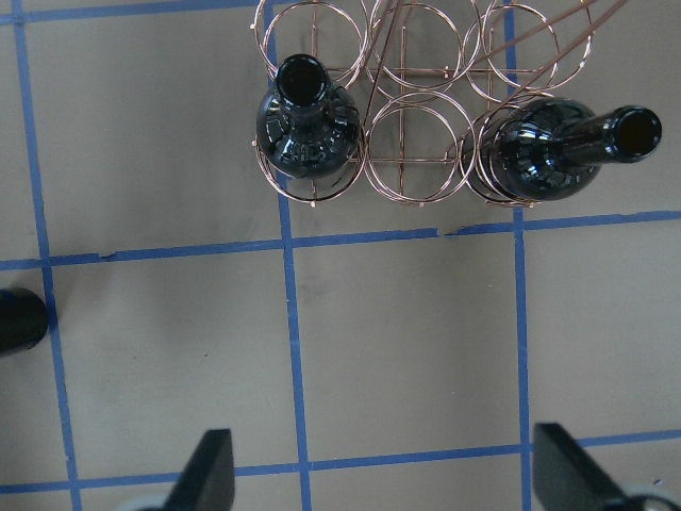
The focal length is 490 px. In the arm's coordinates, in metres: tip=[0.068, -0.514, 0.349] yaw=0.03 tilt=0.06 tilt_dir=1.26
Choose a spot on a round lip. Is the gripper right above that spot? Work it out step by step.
Round lip: pixel (305, 63)
Where the gripper would land: (349, 298)
Gap right in the image ≈ -0.026 m
Gap up in the image ≈ 0.150 m
Image right, in the arm's axes = (cos(yaw), sin(yaw)) = (cos(0.03), sin(0.03)) = (1.000, 0.030)
Image up, in the arm's axes = (-sin(yaw), cos(yaw)) = (-0.030, 1.000)
Move = gap right · image right + gap up · image up = -0.026 · (1.000, 0.030) + 0.150 · (-0.030, 1.000) = (-0.030, 0.149) m
Goal = tip + move = (0.068, -0.514) + (-0.030, 0.149) = (0.038, -0.365) m
Length of the move = √((-0.030)² + 0.149²) = 0.152 m
Lined up (within 0.02 m)? 0.152 ≥ 0.02, so no
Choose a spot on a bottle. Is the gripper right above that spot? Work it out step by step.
Bottle: pixel (309, 116)
Where the gripper would land: (349, 298)
Gap right in the image ≈ -0.026 m
Gap up in the image ≈ 0.130 m
Image right, in the arm's axes = (cos(yaw), sin(yaw)) = (cos(0.03), sin(0.03)) = (1.000, 0.030)
Image up, in the arm's axes = (-sin(yaw), cos(yaw)) = (-0.030, 1.000)
Move = gap right · image right + gap up · image up = -0.026 · (1.000, 0.030) + 0.130 · (-0.030, 1.000) = (-0.030, 0.129) m
Goal = tip + move = (0.068, -0.514) + (-0.030, 0.129) = (0.038, -0.385) m
Length of the move = √((-0.030)² + 0.129²) = 0.132 m
Lined up (within 0.02 m)? 0.132 ≥ 0.02, so no
